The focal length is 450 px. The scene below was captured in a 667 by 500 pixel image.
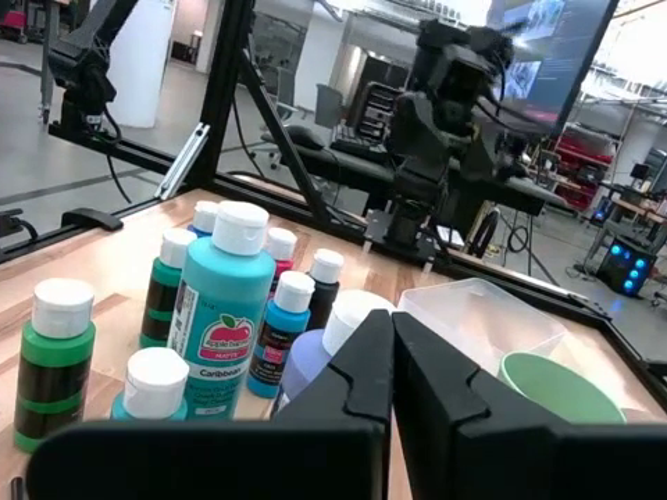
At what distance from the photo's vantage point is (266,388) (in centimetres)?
35.0

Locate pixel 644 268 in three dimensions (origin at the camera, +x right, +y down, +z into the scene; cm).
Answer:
(278.3, 16.8, 391.6)

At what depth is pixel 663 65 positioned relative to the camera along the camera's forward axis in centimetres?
413.8

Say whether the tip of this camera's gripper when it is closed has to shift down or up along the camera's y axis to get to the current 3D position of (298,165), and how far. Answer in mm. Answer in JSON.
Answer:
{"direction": "up", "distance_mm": 158}

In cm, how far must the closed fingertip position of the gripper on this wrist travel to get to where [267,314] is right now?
23.9

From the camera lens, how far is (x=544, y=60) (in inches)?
38.78

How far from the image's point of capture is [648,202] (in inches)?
163.52

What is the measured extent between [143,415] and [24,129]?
12.229ft

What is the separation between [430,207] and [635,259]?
13.370 ft

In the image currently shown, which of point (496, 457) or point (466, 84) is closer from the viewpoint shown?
point (496, 457)

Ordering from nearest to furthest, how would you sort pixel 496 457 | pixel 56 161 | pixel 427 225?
pixel 496 457 → pixel 427 225 → pixel 56 161

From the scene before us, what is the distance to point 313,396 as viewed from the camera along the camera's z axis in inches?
2.55

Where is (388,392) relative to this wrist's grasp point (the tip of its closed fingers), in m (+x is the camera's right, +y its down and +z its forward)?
(-0.006, 0.002, -0.042)

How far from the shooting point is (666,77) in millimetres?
4158

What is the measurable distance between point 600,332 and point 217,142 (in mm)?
714

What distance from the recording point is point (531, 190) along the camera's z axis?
3.821ft

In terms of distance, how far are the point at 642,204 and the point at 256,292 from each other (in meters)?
4.953

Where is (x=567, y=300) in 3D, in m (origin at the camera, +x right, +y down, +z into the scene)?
(0.425, 0.092, 0.800)

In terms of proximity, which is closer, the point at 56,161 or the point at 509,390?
the point at 509,390

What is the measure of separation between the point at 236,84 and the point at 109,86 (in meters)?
0.227

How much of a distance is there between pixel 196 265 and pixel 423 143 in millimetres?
268

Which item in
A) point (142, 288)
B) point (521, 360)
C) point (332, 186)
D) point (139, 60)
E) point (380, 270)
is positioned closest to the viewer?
point (521, 360)

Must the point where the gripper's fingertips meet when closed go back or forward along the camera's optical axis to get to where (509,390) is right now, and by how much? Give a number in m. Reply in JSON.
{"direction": "back", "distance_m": 0.043}

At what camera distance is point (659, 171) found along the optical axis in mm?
4244

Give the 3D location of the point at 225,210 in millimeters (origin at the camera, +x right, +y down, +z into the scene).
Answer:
(-57, -21, 242)

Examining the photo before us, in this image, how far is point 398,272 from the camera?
705mm

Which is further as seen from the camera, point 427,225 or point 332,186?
point 332,186
